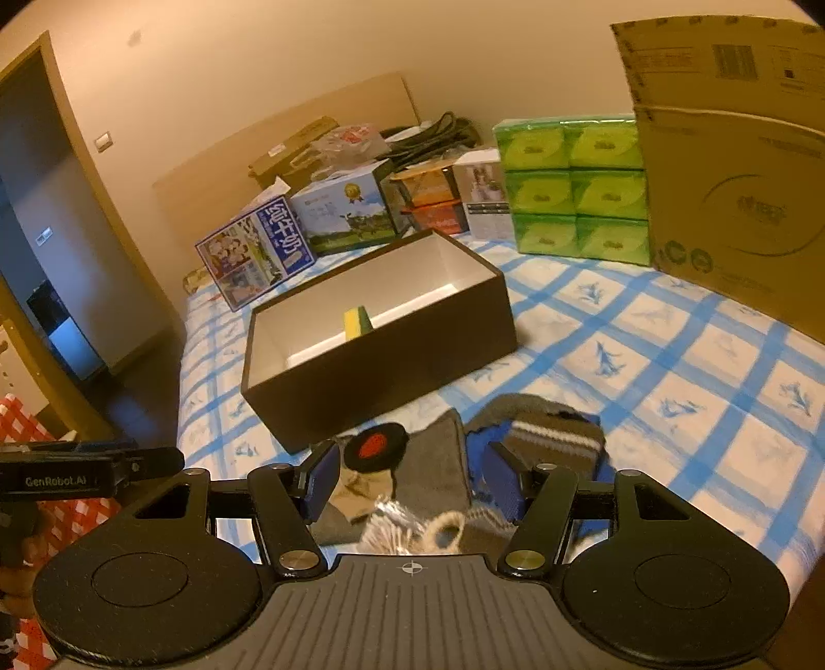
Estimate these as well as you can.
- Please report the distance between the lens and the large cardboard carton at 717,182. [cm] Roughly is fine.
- 34 cm
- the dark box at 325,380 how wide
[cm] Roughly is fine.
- 34 cm
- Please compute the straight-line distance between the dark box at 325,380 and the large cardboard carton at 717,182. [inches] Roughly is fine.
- 22 in
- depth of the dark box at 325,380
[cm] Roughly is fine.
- 44 cm
